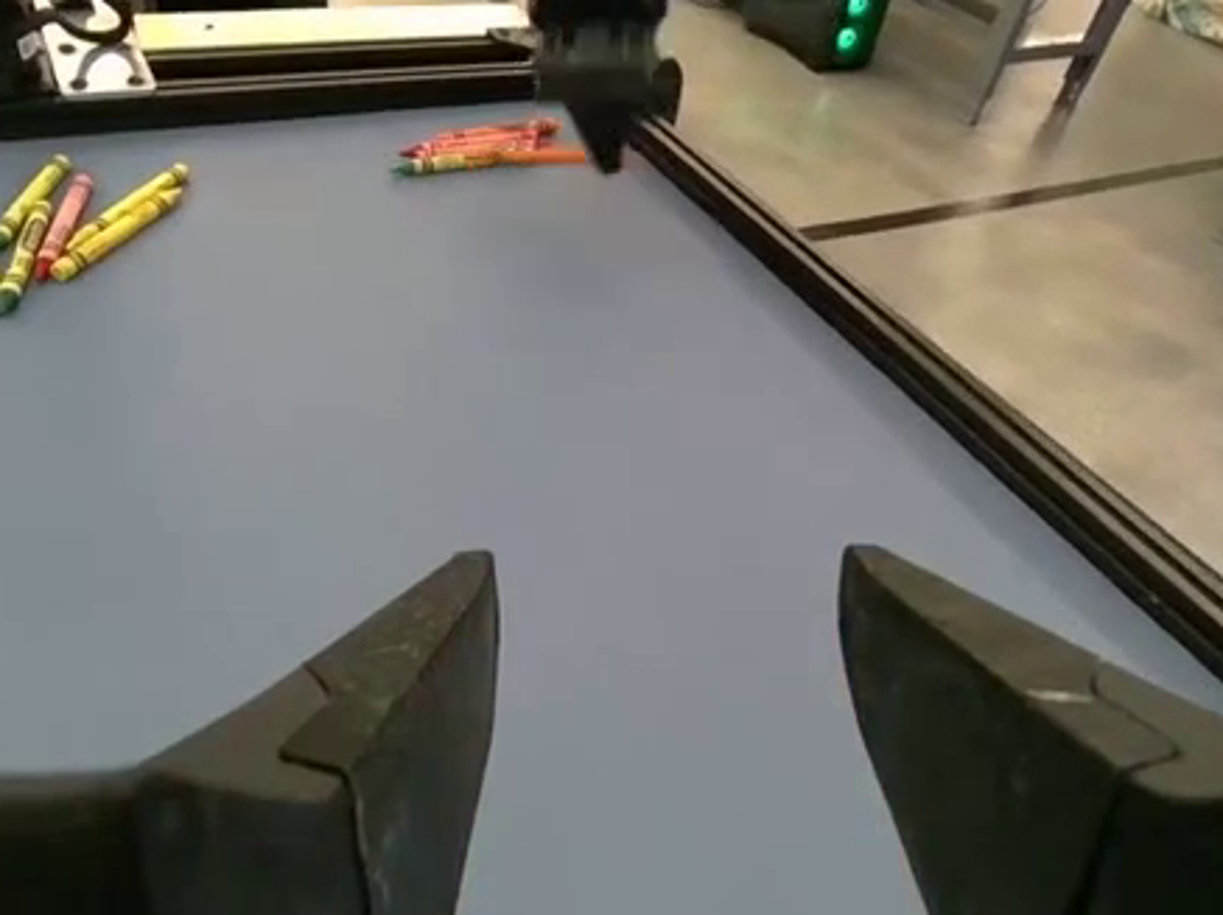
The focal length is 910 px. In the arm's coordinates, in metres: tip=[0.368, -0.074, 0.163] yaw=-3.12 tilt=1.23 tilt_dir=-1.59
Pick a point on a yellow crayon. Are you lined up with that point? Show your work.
Yellow crayon: pixel (85, 256)
Spot straight below the gripper: below the picture
Error right in the picture ≈ -0.227 m
Error up in the picture ≈ 0.310 m
Picture right, in the arm's axes = (cos(yaw), sin(yaw)) = (cos(-3.12), sin(-3.12)) = (-1.000, -0.022)
Picture up, in the arm's axes = (-sin(yaw), cos(yaw)) = (0.022, -1.000)
Move = error right × picture right + error up × picture up = -0.227 × (-1.000, -0.022) + 0.310 × (0.022, -1.000) = (0.234, -0.305) m
Target = tip + move = (0.368, -0.074) + (0.234, -0.305) = (0.602, -0.379) m
Distance to move = √(0.234² + (-0.305)²) = 0.384 m
Lined up (within 0.02 m)? 0.384 ≥ 0.02, so no
